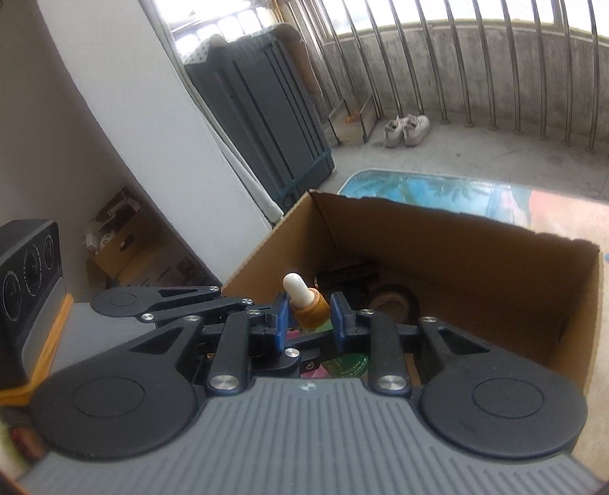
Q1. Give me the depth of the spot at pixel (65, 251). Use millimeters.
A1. 1106

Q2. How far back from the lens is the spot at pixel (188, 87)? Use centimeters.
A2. 82.6

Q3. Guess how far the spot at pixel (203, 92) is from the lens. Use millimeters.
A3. 906

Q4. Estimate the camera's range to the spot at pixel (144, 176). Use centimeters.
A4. 77.8

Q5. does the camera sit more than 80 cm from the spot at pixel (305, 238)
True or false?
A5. False.

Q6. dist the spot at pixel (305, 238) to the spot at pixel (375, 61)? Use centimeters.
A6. 172.3

